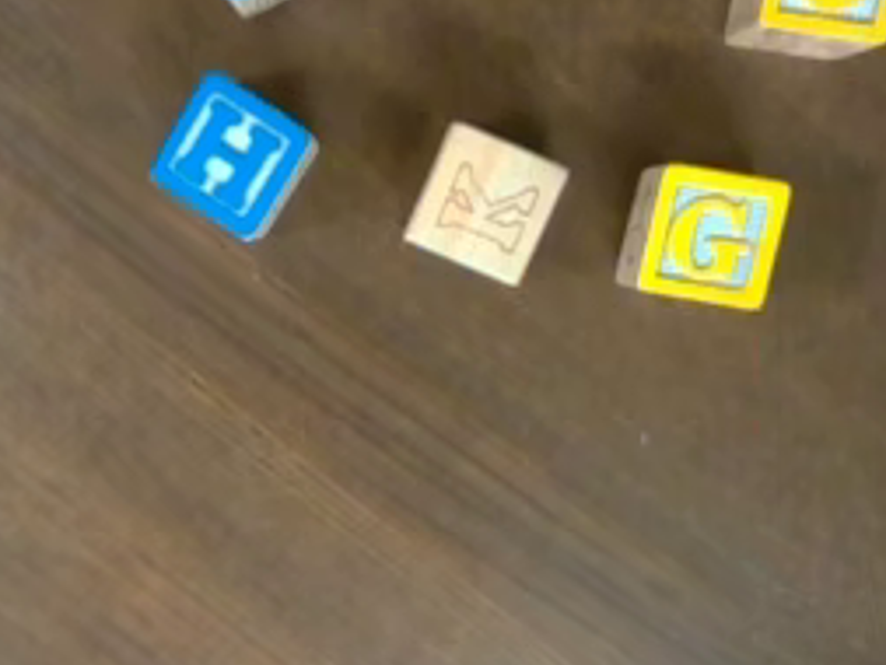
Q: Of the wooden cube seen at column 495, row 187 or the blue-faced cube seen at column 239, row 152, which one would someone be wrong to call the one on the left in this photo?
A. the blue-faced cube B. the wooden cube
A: B. the wooden cube
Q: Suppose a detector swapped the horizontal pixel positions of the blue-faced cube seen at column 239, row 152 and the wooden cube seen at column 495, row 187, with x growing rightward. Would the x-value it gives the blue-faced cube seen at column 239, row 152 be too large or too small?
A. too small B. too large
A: B. too large
